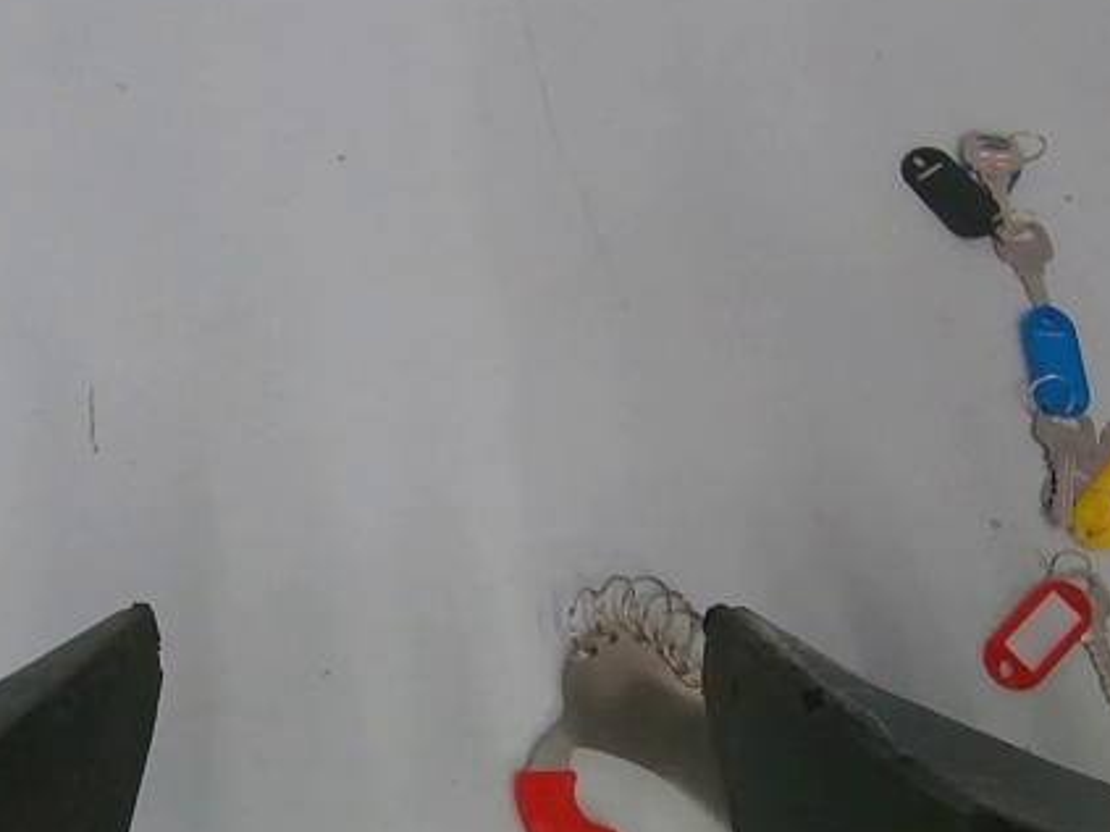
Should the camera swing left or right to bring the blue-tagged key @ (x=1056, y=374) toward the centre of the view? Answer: Right
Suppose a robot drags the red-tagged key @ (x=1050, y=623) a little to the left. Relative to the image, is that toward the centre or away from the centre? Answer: Toward the centre
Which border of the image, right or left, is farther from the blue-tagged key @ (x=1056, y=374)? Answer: Left
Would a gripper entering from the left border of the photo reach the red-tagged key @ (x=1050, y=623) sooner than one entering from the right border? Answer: No
